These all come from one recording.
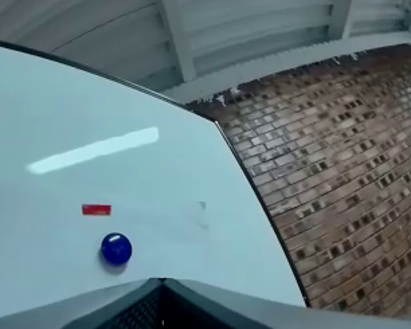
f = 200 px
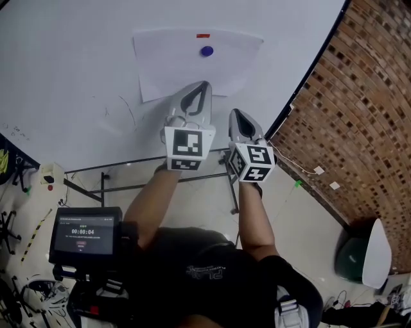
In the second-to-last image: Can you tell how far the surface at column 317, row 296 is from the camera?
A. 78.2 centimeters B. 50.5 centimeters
A
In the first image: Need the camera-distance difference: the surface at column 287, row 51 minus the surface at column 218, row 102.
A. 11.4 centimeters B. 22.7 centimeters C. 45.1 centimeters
B
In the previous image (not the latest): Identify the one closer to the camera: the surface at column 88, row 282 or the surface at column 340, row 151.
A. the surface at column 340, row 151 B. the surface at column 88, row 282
B
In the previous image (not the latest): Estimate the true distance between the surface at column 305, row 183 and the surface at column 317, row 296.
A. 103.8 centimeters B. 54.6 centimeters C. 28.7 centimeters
B
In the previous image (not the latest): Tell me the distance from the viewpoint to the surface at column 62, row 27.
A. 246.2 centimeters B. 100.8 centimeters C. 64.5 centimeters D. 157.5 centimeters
B
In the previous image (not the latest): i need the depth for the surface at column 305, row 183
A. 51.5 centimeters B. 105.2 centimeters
B
